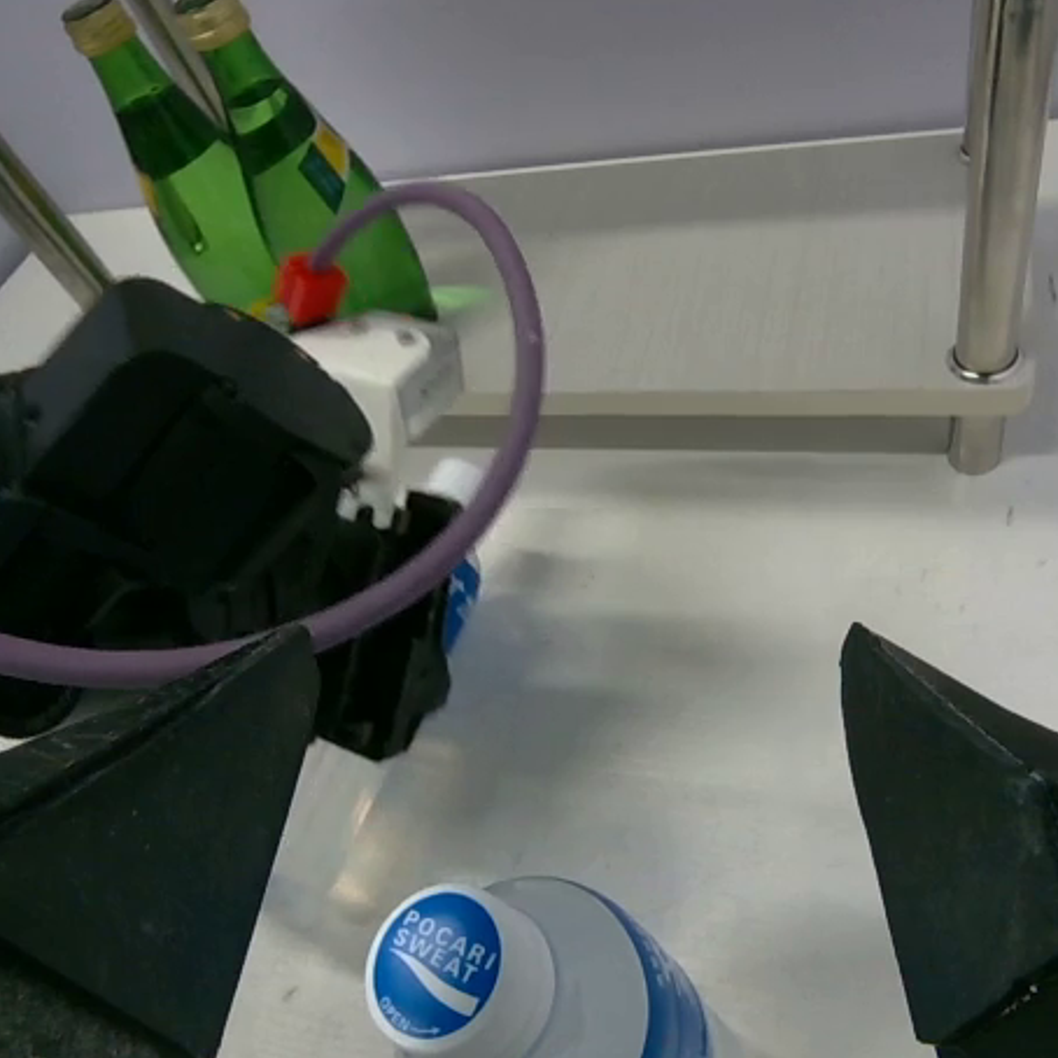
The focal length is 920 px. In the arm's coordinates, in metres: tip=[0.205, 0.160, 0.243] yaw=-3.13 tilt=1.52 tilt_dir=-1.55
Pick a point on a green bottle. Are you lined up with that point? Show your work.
Green bottle: at (304, 178)
Where the gripper would land if lowered straight down: (764, 970)
Gap right in the image ≈ -0.157 m
Gap up in the image ≈ 0.308 m
Image right, in the arm's axes = (cos(yaw), sin(yaw)) = (cos(-3.13), sin(-3.13)) = (-1.000, -0.012)
Image up, in the arm's axes = (-sin(yaw), cos(yaw)) = (0.012, -1.000)
Move = gap right × image right + gap up × image up = -0.157 × (-1.000, -0.012) + 0.308 × (0.012, -1.000) = (0.161, -0.306) m
New position = tip + move = (0.205, 0.160) + (0.161, -0.306) = (0.366, -0.146) m
Length of the move = √(0.161² + (-0.306)²) = 0.346 m
Lined up (within 0.02 m)? 0.346 ≥ 0.02, so no
